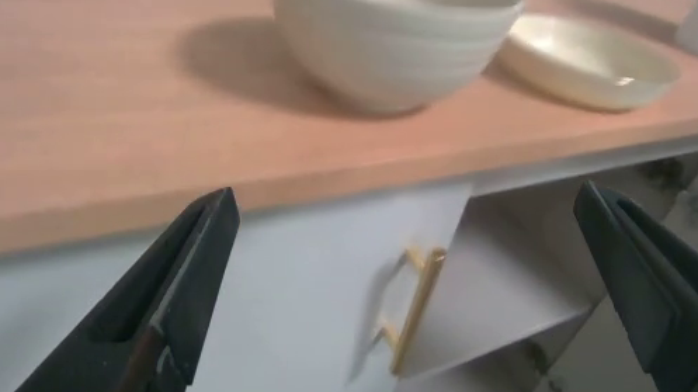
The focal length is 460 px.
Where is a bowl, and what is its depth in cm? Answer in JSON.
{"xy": [396, 25], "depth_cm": 19.5}
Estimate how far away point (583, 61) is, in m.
0.41
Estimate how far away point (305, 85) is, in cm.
25.5
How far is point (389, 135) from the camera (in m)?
0.23
